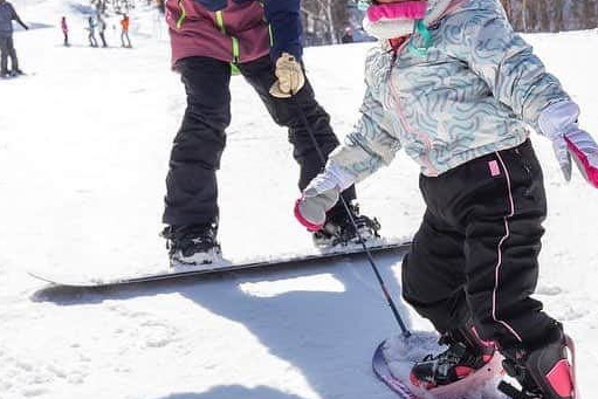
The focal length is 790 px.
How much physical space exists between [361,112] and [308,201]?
12.0 inches

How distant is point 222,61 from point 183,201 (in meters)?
0.63

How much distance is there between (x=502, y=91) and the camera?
1854 mm

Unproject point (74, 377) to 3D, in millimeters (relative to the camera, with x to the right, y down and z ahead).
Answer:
(-673, 535, 2503)

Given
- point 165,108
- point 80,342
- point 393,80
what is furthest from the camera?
point 165,108

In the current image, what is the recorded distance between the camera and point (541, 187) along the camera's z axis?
1931 mm

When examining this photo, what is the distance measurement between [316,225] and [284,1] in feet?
4.45

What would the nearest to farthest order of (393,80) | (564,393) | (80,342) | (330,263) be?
(564,393)
(393,80)
(80,342)
(330,263)

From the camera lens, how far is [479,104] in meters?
1.96

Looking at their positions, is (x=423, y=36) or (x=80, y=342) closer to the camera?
(x=423, y=36)

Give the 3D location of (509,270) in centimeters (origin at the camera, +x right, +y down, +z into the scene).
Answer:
(50, 17, 184)

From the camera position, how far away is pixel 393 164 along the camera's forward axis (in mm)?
4816

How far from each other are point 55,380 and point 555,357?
1501 millimetres

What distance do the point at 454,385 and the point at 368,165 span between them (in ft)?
2.24

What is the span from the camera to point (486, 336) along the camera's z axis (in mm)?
1880

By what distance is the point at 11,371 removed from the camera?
8.42 feet

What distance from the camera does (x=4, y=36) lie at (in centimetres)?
1627

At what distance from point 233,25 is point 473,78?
1.66 m

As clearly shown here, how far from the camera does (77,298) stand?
315 centimetres

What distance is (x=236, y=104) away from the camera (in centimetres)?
701

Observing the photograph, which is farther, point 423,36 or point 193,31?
point 193,31

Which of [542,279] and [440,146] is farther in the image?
[542,279]

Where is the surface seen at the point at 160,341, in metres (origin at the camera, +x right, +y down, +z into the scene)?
(-0.46, 0.47, 2.74)
